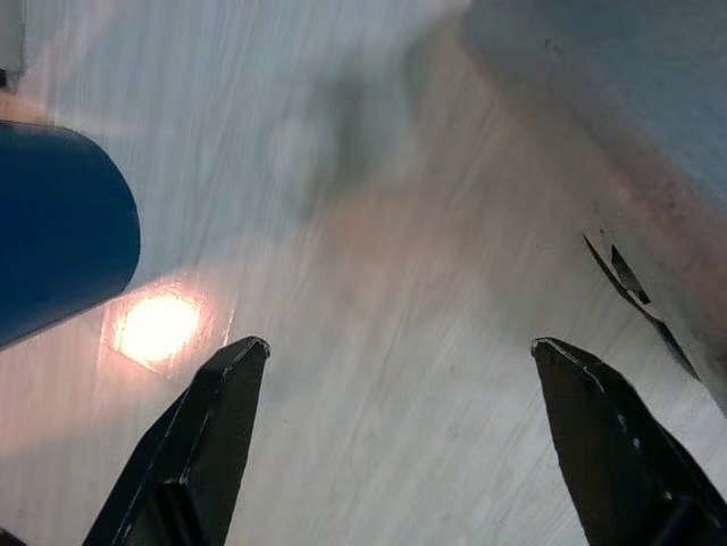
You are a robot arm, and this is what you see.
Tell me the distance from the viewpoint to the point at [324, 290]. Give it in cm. 49.7 cm
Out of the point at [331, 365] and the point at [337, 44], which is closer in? the point at [337, 44]
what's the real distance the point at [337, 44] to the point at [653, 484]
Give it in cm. 42.7 cm
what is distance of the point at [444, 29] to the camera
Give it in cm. 38.8 cm
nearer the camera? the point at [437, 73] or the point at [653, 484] the point at [653, 484]
